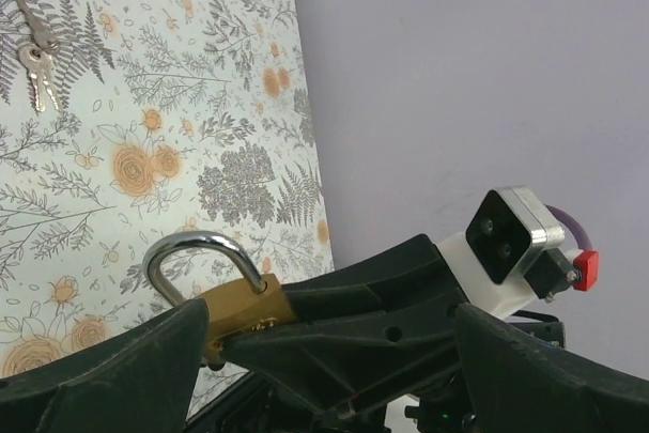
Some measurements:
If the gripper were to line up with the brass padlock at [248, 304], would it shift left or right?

Left, that's it.

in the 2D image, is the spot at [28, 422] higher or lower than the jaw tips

The spot at [28, 422] is lower in the 2D image.

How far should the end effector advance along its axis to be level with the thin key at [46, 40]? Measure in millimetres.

Roughly 226 millimetres ahead of the tips.

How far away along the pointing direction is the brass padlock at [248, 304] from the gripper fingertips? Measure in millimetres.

16 millimetres more.

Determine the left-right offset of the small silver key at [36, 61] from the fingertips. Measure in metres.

0.207 metres to the left to line up with the small silver key at [36, 61].

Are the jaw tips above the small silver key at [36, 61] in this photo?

Nope.

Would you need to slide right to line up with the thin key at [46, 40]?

Nope.

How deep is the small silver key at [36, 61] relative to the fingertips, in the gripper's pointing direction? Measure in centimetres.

20.8 centimetres along the approach axis.

